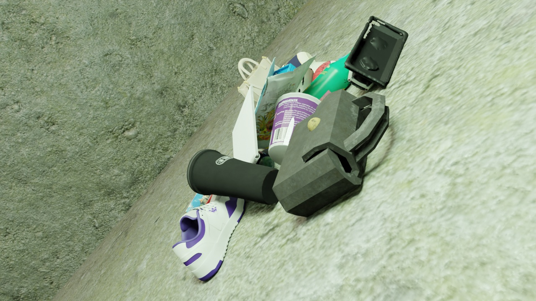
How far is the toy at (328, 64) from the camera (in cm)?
98.1
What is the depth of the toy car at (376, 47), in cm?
80.7
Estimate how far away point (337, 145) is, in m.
0.565
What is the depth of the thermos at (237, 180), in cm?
81.8
